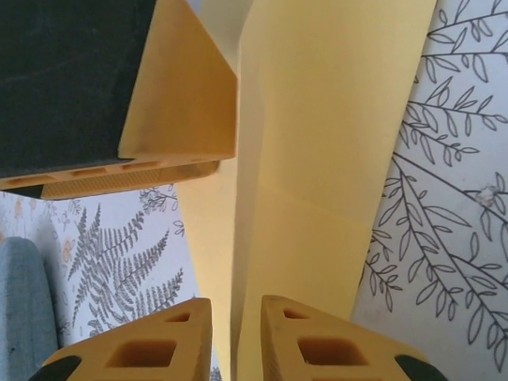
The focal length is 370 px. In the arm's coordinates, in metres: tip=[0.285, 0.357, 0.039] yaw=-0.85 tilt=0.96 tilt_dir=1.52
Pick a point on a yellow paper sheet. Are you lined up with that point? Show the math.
Yellow paper sheet: at (334, 35)
Where the gripper would land if lowered vertically: (294, 303)
Gap right in the image ≈ 0.020 m
Gap up in the image ≈ 0.077 m
Image right, in the arm's axes = (cos(yaw), sin(yaw)) = (cos(-0.85), sin(-0.85)) = (0.660, -0.751)
Image up, in the arm's axes = (-sin(yaw), cos(yaw)) = (0.751, 0.660)
Move = gap right × image right + gap up × image up = 0.020 × (0.660, -0.751) + 0.077 × (0.751, 0.660) = (0.071, 0.036) m
Target = tip + move = (0.285, 0.357) + (0.071, 0.036) = (0.356, 0.393) m
Length of the move = √(0.071² + 0.036²) = 0.080 m
Lined up (within 0.02 m)? 0.080 ≥ 0.02, so no
